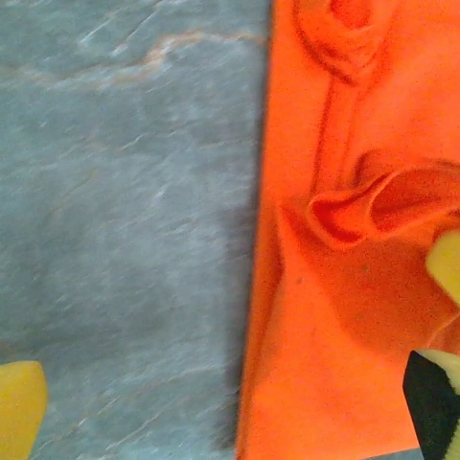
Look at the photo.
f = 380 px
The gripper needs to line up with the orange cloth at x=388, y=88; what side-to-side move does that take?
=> right: 3.7 inches
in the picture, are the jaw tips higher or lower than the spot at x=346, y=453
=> higher
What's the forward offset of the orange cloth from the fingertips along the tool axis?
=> 6.3 inches
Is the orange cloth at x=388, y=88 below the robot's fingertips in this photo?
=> no
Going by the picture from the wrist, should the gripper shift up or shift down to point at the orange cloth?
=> up
